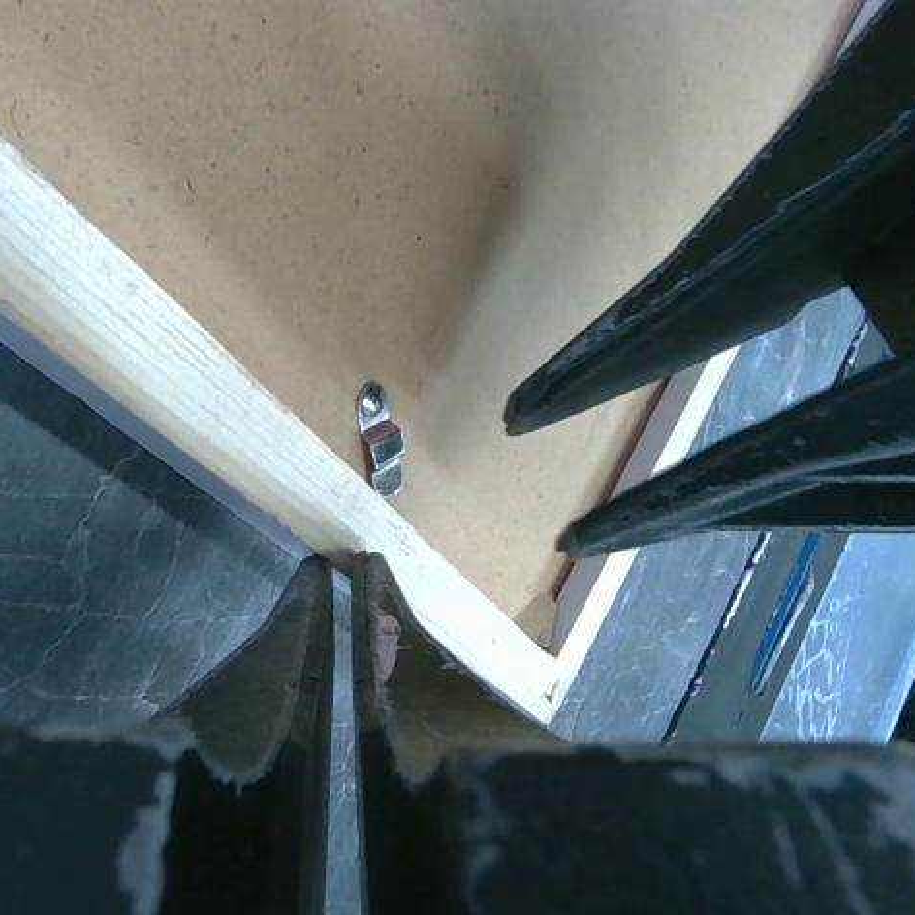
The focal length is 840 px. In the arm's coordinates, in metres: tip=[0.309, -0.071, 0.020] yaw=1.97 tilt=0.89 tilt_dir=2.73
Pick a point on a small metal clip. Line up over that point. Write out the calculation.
Small metal clip: at (380, 435)
Going straight down, the gripper lands at: (280, 544)
Error right in the image ≈ 0.015 m
Error up in the image ≈ 0.021 m
Image right, in the arm's axes = (cos(yaw), sin(yaw)) = (cos(1.97), sin(1.97)) = (-0.389, 0.921)
Image up, in the arm's axes = (-sin(yaw), cos(yaw)) = (-0.921, -0.389)
Move = error right × image right + error up × image up = 0.015 × (-0.389, 0.921) + 0.021 × (-0.921, -0.389) = (-0.025, 0.006) m
New position = tip + move = (0.309, -0.071) + (-0.025, 0.006) = (0.284, -0.065) m
Length of the move = √((-0.025)² + 0.006²) = 0.026 m
Lined up already (within 0.02 m)? 0.026 ≥ 0.02, so no
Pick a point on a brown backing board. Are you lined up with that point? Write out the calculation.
Brown backing board: at (390, 179)
Going straight down, the gripper lands at: (280, 544)
Error right in the image ≈ 0.017 m
Error up in the image ≈ 0.067 m
Image right, in the arm's axes = (cos(yaw), sin(yaw)) = (cos(1.97), sin(1.97)) = (-0.389, 0.921)
Image up, in the arm's axes = (-sin(yaw), cos(yaw)) = (-0.921, -0.389)
Move = error right × image right + error up × image up = 0.017 × (-0.389, 0.921) + 0.067 × (-0.921, -0.389) = (-0.068, -0.010) m
New position = tip + move = (0.309, -0.071) + (-0.068, -0.010) = (0.241, -0.081) m
Length of the move = √((-0.068)² + (-0.010)²) = 0.069 m
Lined up (within 0.02 m)? 0.069 ≥ 0.02, so no
